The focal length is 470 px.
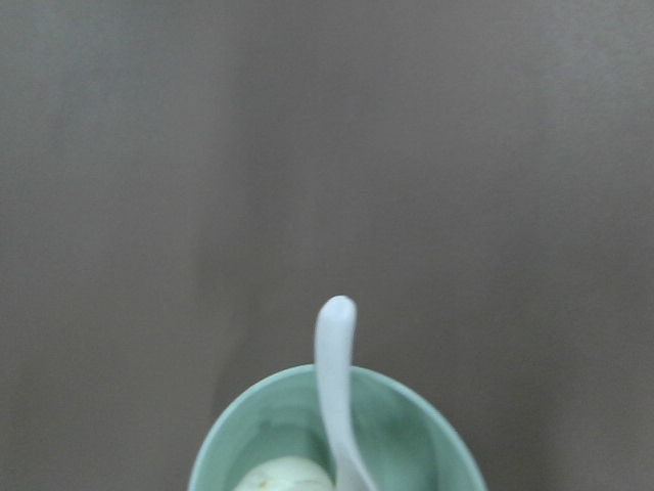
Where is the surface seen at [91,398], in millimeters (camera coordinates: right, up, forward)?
(-149, -98, 298)

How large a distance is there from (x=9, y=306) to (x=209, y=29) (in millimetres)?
238

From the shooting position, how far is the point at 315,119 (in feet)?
0.95

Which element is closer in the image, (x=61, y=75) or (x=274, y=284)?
(x=274, y=284)

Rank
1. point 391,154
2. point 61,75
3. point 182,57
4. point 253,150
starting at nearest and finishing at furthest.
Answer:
point 391,154 → point 253,150 → point 182,57 → point 61,75

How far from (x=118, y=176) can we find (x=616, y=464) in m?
0.33

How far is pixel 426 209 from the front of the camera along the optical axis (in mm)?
263

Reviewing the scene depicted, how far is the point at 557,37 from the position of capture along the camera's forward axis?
257 mm

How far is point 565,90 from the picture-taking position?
0.827 ft

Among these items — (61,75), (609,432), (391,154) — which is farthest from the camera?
(61,75)

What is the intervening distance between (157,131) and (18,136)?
0.405ft

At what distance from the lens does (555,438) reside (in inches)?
9.03

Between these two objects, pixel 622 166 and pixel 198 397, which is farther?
pixel 198 397

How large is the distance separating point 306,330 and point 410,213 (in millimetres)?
90

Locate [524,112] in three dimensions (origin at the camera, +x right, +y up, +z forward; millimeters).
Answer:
(107, 72, 256)

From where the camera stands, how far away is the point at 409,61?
279 mm

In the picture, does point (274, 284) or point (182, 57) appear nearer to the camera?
point (274, 284)

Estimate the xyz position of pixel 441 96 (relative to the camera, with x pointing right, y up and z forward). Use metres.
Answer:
(0.066, 0.084, 0.271)

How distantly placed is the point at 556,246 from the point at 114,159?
11.17 inches

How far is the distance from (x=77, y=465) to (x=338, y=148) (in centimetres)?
25.4

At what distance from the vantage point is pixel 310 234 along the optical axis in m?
0.28

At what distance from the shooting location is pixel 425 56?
0.28 meters

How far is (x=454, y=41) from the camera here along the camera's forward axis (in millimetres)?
273
